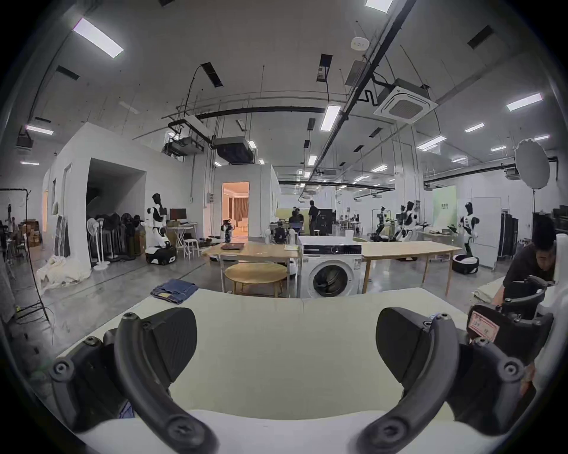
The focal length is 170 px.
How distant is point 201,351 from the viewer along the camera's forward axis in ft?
1.61

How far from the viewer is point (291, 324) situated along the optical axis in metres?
0.75

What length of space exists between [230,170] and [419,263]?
277.13 inches

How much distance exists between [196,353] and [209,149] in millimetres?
6634

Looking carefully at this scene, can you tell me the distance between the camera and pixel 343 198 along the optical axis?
24.599 feet

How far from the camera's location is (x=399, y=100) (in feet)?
6.48

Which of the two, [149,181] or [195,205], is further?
[195,205]

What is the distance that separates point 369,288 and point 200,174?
620.7cm

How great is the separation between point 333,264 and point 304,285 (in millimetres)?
343

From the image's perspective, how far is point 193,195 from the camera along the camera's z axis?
18.303 feet

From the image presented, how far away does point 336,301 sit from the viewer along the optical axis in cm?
98.3

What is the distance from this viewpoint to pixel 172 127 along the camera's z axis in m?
3.64

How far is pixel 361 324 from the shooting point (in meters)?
0.71

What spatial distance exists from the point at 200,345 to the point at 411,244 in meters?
2.62

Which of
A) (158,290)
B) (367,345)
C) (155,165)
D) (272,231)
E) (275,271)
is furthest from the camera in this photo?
(155,165)

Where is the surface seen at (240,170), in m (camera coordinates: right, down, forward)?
(-1.735, -2.274, 6.278)

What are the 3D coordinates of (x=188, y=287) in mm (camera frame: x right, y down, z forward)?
(-658, 411, 996)

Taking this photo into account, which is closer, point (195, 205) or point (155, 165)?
point (155, 165)

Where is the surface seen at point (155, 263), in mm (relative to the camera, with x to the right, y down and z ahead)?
(-2770, 770, 2903)

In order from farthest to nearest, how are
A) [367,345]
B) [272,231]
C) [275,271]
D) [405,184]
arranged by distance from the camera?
[405,184]
[272,231]
[275,271]
[367,345]

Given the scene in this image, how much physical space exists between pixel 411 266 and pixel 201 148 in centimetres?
729.4

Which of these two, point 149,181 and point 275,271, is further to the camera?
point 149,181

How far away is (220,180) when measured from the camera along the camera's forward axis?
627.9 cm
